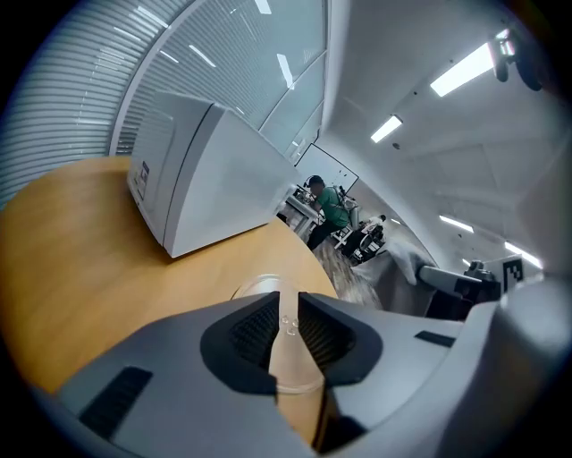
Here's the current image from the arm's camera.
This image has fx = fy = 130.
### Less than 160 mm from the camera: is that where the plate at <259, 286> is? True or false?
False

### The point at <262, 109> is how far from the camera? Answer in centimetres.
93.5 cm

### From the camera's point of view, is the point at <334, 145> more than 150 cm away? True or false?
True

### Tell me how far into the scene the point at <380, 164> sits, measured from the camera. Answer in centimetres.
348.4 cm

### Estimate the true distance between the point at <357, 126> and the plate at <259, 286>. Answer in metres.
4.830 m

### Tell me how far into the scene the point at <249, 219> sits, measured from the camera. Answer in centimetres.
37.8 cm

